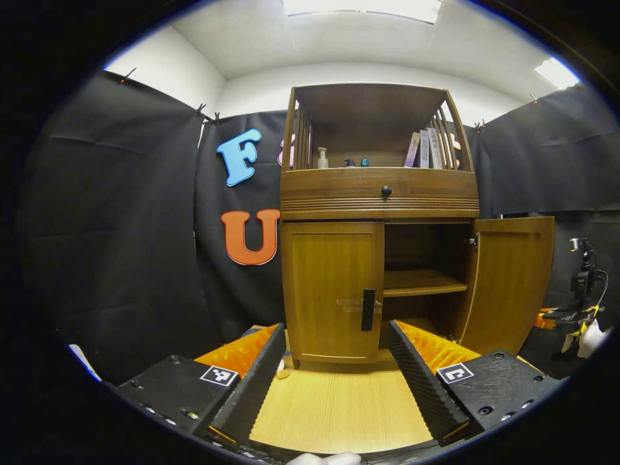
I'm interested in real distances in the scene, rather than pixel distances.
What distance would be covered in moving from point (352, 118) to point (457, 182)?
49.2cm

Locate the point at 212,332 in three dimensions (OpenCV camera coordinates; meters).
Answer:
(-0.493, 0.532, 0.810)

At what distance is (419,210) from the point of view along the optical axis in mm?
396

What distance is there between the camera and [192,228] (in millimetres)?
815

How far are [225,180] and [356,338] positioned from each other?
2.799 feet

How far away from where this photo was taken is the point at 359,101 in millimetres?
564

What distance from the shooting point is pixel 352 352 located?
448mm

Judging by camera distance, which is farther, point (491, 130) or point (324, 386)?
point (491, 130)

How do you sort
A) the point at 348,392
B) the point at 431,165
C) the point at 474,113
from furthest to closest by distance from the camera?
the point at 474,113
the point at 431,165
the point at 348,392

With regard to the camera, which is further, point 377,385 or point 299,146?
point 299,146

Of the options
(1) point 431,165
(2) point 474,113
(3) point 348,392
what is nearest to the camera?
(3) point 348,392

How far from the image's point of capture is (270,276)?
837mm

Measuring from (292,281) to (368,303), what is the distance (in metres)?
0.183

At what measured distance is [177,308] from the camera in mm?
704

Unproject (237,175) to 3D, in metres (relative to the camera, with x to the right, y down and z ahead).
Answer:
(-0.321, -0.276, 0.837)

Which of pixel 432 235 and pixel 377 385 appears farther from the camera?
pixel 432 235

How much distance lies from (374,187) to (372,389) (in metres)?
0.585

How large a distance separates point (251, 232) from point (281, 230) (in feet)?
1.372

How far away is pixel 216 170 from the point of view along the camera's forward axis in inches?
33.55

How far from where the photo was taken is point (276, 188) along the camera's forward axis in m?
0.825

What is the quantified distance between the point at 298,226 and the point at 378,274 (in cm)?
21.4

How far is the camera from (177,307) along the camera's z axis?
70.6 cm

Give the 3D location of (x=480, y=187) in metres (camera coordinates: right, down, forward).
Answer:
(0.897, -0.284, 0.800)
